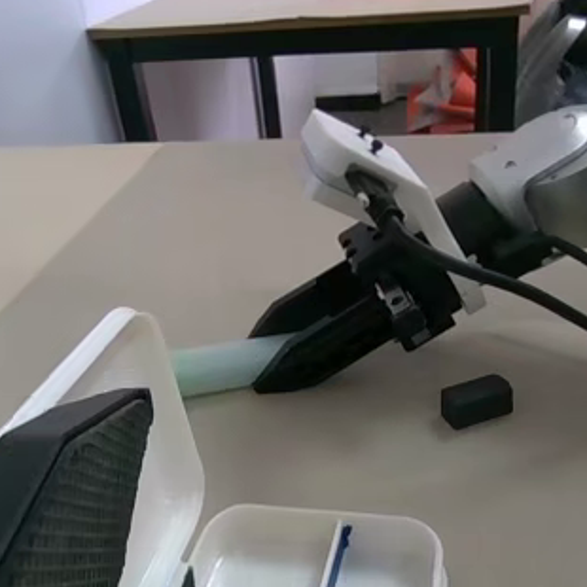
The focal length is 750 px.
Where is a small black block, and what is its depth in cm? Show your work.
Pixel: (474, 402)
Edges: (442, 411), (511, 391)
Apparent size = sqrt((511 - 442)^2 + (411 - 391)^2) = 72 px
Physical size: about 3.1 cm
Distance from the camera = focal length * physical size / apparent size = 750 * 3.1 / 72 = 32.3 cm
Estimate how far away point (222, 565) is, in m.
0.266
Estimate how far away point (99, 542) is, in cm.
8.3
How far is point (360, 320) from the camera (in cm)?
33.6
